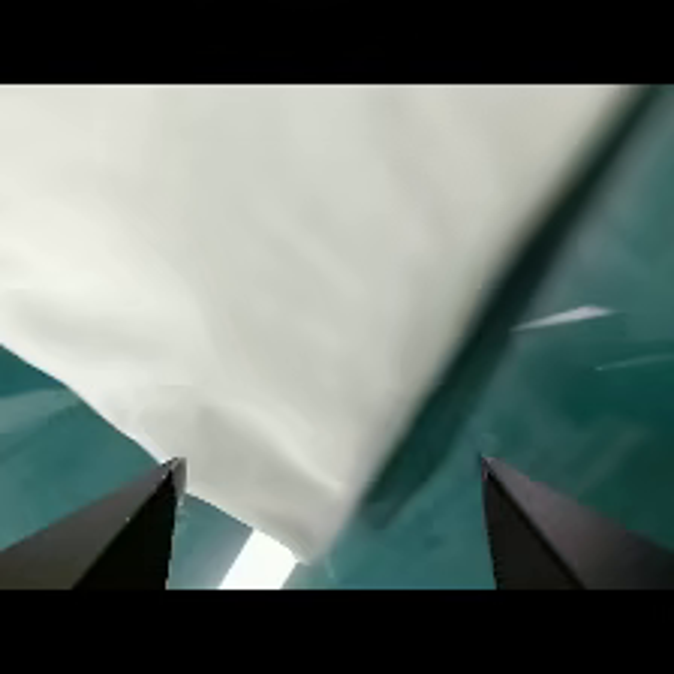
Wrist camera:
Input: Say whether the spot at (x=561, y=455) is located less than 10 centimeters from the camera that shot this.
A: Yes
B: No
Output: B
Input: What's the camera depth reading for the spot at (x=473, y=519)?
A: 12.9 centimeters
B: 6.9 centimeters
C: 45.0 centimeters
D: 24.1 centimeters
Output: D
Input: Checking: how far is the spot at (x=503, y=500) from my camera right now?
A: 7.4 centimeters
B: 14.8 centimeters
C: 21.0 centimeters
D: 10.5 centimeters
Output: B
